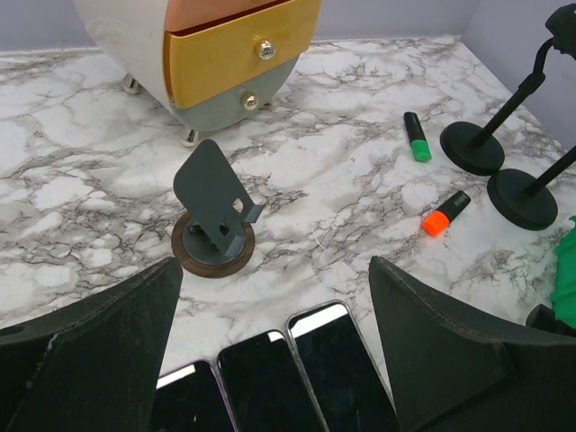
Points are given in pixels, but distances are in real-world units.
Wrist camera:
Operator: distance from the point at (469, 91) to the point at (402, 53)? A rough figure will do. Tell me briefly.
Robot: It's about 16 cm.
Operator: distance from the point at (536, 122) to the point at (82, 376)? A rough figure will do. Tell me briefly.
Robot: It's about 85 cm.
Operator: distance from the point at (53, 275) to the point at (119, 231)? A rough figure will do. Tell me briefly.
Robot: It's about 8 cm.
Operator: Quick one: depth of the point at (119, 231)? A rough figure will do. Tell me briefly.
Robot: The point at (119, 231) sits about 39 cm away.
Operator: Which is more close to camera, the point at (469, 91) or the point at (53, 275)? Tell me briefly.
Robot: It's the point at (53, 275).
Operator: In this picture, how far from the camera is the point at (29, 82)? A rough figure will do. Tell me briefly.
Robot: The depth is 47 cm.
Operator: Work out how far the point at (536, 122) is from the camera's viewpoint. A rough figure will do. Tell me briefly.
Robot: Maybe 70 cm.
Operator: What is the depth value of the point at (402, 53)? A rough figure will do. Tell me briefly.
Robot: 73 cm.
